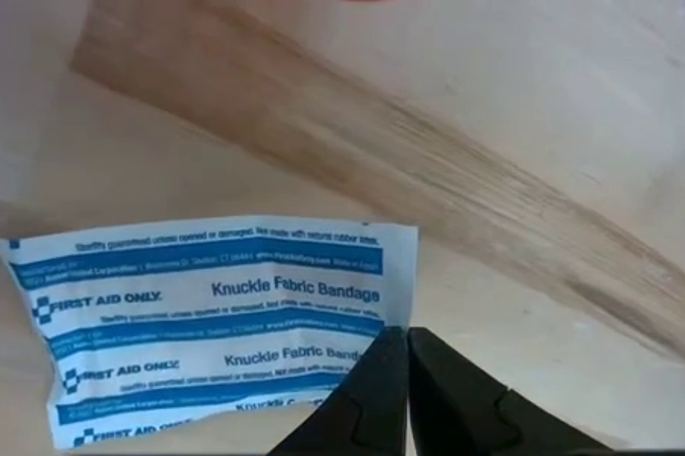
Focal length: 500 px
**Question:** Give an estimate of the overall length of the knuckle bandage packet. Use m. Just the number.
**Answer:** 0.085

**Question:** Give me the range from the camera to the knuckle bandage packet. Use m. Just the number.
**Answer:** 0.116

